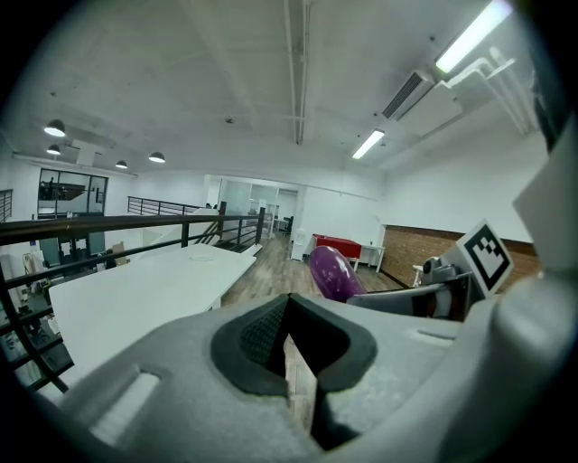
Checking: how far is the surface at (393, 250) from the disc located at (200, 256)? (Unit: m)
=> 4.44 m.
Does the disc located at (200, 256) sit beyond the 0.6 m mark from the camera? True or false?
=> True.
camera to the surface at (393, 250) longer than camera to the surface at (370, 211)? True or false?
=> False.
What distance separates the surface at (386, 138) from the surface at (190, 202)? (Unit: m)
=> 6.65 m.
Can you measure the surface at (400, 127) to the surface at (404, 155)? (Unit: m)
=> 1.16 m.
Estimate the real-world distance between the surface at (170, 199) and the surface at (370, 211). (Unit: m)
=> 7.64 m.
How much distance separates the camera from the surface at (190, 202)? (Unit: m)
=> 4.61 m.
